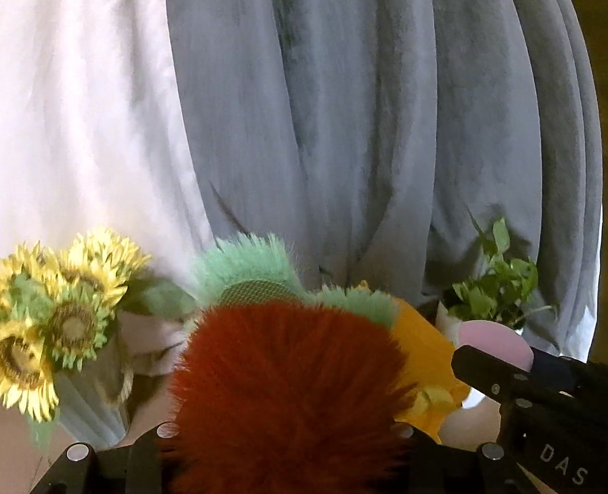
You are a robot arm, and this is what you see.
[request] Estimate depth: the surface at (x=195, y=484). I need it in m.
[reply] It's roughly 0.054 metres from the lens.
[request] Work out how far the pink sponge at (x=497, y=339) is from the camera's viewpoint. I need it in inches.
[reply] Its depth is about 5.5 inches.
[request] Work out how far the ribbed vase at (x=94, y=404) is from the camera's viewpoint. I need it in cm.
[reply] It's roughly 26.0 centimetres from the lens.
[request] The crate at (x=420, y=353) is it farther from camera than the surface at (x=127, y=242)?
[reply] yes
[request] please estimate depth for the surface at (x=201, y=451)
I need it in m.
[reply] 0.061 metres, roughly.
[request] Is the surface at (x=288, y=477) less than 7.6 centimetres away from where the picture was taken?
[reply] yes
